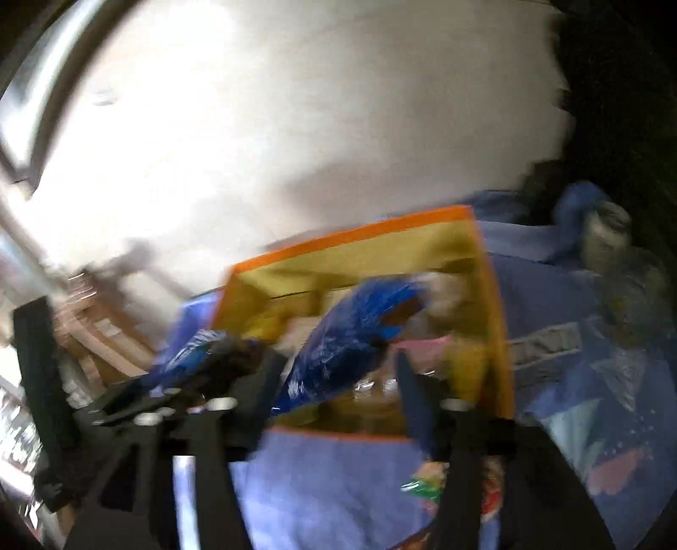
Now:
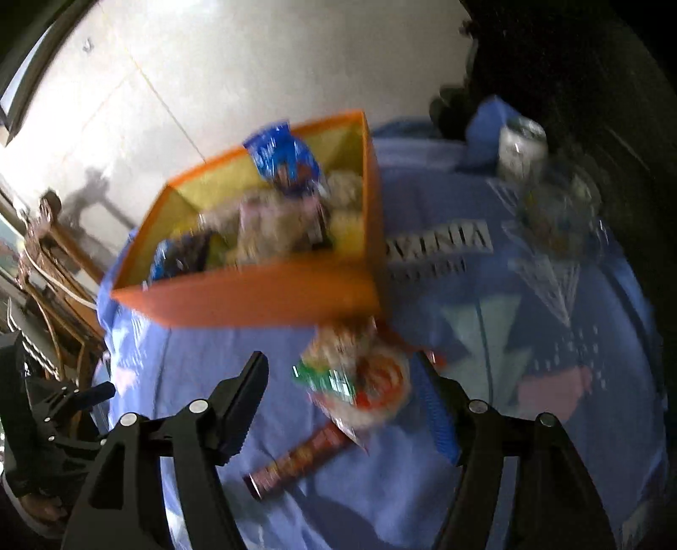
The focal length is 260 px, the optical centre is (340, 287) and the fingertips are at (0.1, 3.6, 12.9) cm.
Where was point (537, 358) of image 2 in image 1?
[607, 446]
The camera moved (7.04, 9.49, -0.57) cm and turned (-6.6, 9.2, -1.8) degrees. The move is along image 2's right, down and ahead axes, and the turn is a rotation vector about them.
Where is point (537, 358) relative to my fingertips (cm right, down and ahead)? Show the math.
In image 1: (607, 446)
Lens distortion: too large to triangulate
Depth ≈ 18.0 cm
Right of the camera ≈ 18.1 cm
Down from the camera ≈ 6.5 cm
Offset = (right, down, depth) - fingertips = (18.1, 6.5, 18.0) - (0.1, 3.6, 12.9) = (18.0, 2.9, 5.1) cm
Would the fingertips close on that exact spot? no
